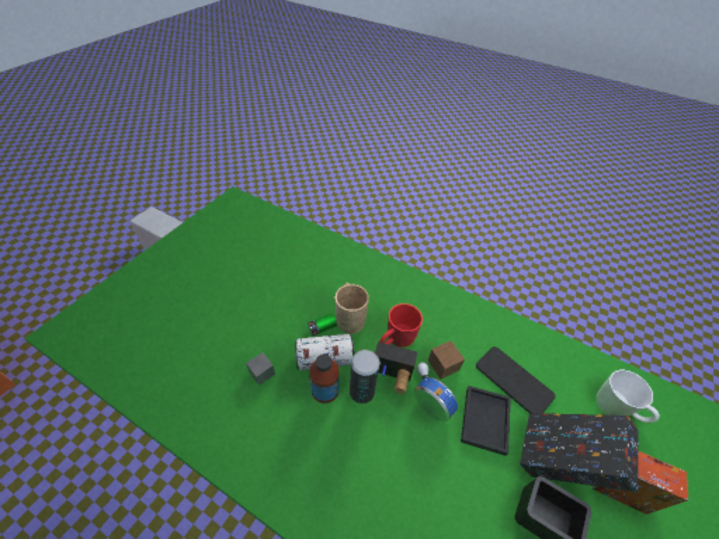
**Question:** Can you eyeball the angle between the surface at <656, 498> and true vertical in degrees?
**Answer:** 0°

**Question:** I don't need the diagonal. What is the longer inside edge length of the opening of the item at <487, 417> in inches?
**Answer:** 4.1 inches

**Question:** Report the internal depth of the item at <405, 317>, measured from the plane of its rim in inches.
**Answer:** 2.8 inches

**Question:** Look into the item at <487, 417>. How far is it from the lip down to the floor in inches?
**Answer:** 0.4 inches

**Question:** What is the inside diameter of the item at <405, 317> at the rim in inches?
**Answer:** 2.7 inches

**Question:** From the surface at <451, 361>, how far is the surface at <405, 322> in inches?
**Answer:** 6.0 inches

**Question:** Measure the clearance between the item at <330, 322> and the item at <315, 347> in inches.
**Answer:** 1.0 inches

